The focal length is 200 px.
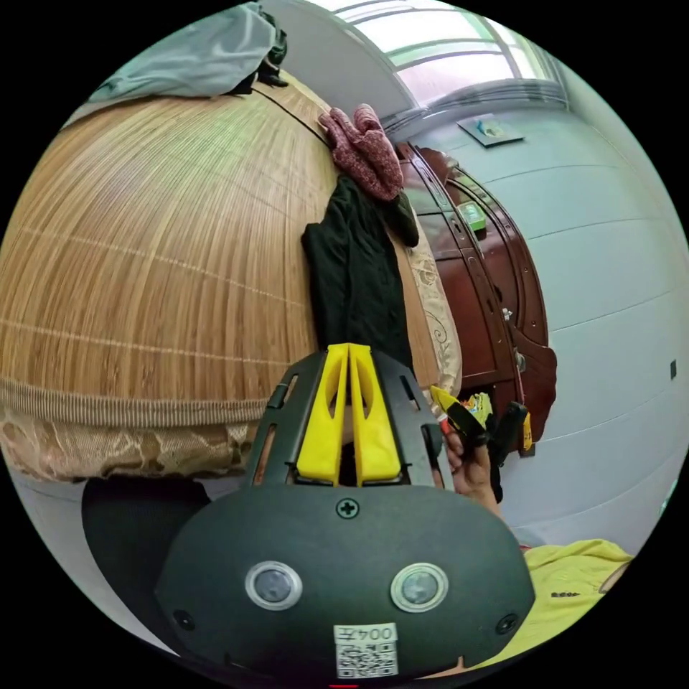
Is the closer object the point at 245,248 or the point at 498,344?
the point at 245,248

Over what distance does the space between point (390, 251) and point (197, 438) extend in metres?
0.614

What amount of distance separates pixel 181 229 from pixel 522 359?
54.44 inches

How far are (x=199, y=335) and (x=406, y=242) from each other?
3.375 ft

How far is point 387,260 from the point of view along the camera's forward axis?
53.9 cm

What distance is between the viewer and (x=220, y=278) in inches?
6.51

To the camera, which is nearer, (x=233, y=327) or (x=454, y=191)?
(x=233, y=327)

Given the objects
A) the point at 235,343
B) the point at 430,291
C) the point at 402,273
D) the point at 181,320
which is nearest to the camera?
the point at 181,320

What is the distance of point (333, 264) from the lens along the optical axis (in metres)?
0.303

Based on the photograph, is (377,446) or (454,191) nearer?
(377,446)

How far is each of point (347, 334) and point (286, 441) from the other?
21.1cm

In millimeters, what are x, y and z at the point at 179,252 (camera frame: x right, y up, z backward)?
(-149, 87, -132)

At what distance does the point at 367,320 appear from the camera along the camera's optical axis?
348 millimetres

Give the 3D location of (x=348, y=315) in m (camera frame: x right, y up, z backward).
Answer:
(0.003, 0.049, -0.279)

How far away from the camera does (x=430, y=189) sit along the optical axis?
3.734 feet

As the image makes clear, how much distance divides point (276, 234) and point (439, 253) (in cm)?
109.6

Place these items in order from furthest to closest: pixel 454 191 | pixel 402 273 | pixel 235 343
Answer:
pixel 454 191
pixel 402 273
pixel 235 343

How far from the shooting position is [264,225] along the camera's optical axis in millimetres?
227

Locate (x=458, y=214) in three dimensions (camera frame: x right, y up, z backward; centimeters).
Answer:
(74.6, 90.3, -104.1)

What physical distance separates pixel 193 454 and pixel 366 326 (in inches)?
11.63

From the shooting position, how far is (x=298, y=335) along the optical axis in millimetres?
235

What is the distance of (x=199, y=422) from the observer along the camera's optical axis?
0.123 metres

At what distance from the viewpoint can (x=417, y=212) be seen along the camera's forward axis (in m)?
1.126
